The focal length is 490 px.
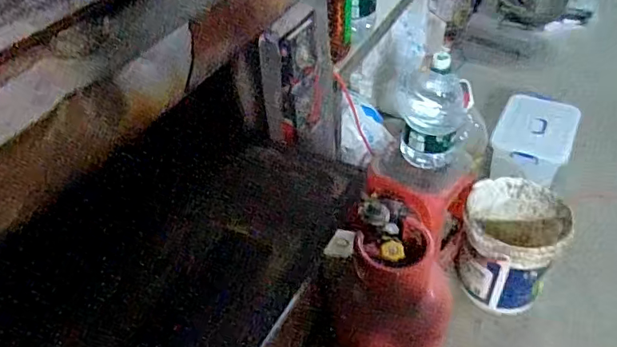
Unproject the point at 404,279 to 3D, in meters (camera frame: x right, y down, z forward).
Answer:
(0.241, 0.267, 1.239)

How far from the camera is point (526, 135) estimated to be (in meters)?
2.074

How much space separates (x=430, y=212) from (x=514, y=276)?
0.388m

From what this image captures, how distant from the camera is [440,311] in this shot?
4.350ft

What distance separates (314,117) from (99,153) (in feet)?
2.288

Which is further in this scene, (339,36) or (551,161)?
(551,161)

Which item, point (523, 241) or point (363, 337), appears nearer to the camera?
point (363, 337)

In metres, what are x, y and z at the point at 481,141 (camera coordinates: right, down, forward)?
(0.678, -0.124, 1.924)

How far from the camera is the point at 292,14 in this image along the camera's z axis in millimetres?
1038

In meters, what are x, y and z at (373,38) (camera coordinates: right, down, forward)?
(0.218, -0.451, 1.644)

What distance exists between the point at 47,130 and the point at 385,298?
936 millimetres

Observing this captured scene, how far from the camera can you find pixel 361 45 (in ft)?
5.233

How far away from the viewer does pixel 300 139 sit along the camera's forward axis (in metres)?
1.273

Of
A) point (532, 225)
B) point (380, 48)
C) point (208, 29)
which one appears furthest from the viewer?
point (380, 48)

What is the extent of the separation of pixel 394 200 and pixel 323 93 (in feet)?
1.790

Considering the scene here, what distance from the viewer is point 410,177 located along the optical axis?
1620 mm

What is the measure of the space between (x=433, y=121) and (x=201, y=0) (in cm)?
95.7

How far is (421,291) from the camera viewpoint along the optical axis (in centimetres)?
127.9

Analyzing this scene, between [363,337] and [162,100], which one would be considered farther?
[363,337]

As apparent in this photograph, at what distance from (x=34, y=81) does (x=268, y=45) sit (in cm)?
47.0

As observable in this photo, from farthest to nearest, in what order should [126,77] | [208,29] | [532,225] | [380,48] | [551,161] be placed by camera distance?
[380,48]
[551,161]
[532,225]
[208,29]
[126,77]

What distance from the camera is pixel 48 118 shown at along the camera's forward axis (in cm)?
60.8

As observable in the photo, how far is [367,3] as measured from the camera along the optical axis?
1.500 metres
